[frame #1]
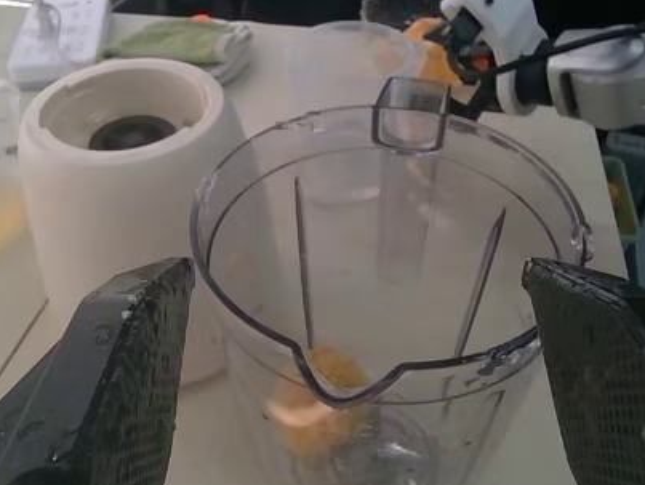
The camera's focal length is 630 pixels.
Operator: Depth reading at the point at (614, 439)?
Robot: 0.075m.
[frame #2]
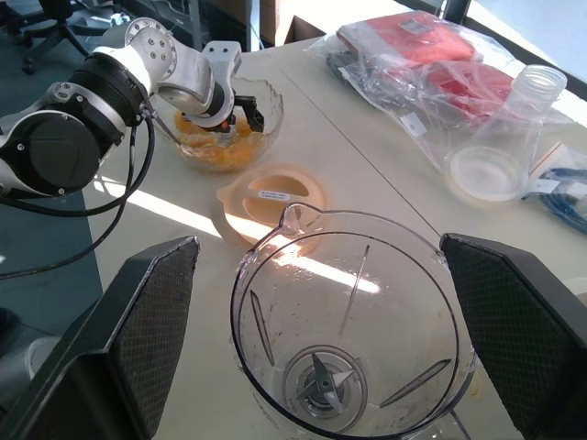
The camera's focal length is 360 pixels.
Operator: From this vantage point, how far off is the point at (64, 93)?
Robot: 0.272m.
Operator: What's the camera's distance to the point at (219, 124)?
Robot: 0.454m.
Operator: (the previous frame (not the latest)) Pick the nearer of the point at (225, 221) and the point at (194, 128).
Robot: The point at (225, 221).
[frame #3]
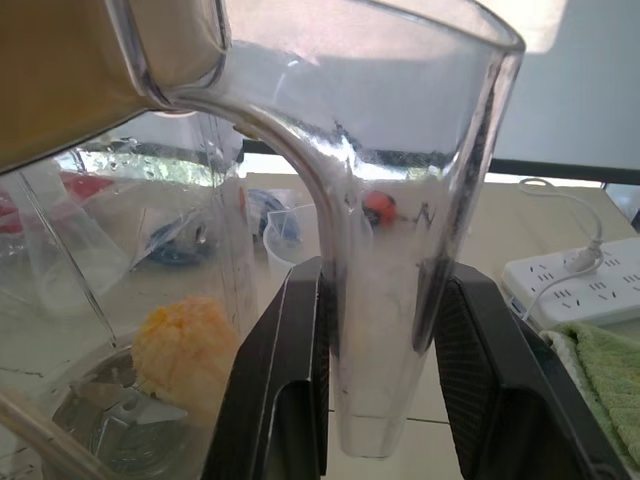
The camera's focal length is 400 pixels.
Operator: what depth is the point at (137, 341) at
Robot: 0.161m.
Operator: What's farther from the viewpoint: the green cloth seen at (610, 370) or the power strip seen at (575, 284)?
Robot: The power strip.
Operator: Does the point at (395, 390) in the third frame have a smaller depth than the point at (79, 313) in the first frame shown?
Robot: No.
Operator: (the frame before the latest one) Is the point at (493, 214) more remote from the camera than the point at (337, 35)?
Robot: No.
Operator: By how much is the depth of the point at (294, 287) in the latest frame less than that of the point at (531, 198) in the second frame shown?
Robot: 0.416m.
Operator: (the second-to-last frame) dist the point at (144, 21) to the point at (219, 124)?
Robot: 0.155m.
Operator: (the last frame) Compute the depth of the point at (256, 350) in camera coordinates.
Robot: 0.063m.
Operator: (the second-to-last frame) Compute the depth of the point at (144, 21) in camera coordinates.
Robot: 0.313m.
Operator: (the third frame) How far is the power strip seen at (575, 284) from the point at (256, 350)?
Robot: 0.448m.
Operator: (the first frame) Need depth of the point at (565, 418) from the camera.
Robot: 0.090m.
